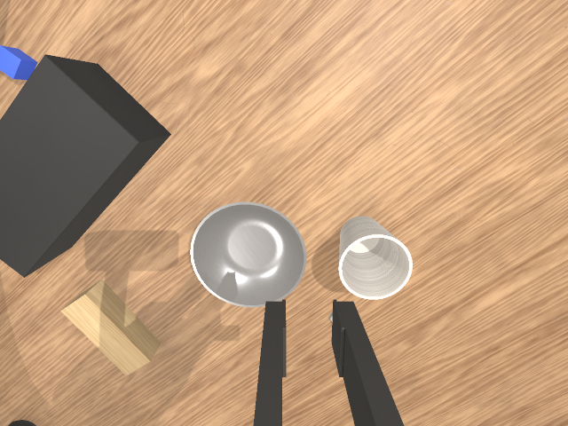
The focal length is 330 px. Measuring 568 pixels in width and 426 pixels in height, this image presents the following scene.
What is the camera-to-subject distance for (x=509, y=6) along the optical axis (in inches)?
12.40

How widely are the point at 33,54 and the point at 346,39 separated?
326 millimetres

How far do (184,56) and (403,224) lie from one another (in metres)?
0.303

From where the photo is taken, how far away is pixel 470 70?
1.096 ft

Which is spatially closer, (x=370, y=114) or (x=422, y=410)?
(x=370, y=114)

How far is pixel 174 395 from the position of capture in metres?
0.492

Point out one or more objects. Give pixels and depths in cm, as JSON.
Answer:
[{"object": "cup", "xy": [372, 259], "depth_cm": 38.2}, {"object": "block", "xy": [113, 327], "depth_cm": 41.4}, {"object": "bowl", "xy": [248, 254], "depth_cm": 40.7}, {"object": "box", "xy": [67, 157], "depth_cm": 30.3}]

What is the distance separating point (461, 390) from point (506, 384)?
0.060 meters

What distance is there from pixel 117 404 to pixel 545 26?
711 millimetres

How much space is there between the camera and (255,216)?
1.273 ft

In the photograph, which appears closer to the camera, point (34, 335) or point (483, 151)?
point (483, 151)

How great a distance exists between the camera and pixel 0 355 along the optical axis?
0.483 m

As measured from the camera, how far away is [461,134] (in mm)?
354

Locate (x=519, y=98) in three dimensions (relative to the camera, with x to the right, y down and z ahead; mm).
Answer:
(241, -117, 340)

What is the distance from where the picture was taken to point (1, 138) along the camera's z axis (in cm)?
30.0

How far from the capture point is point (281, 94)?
35.0cm

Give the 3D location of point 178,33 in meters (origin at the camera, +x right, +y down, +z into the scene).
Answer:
(-0.106, -0.181, 0.336)

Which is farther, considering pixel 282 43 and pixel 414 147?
pixel 414 147
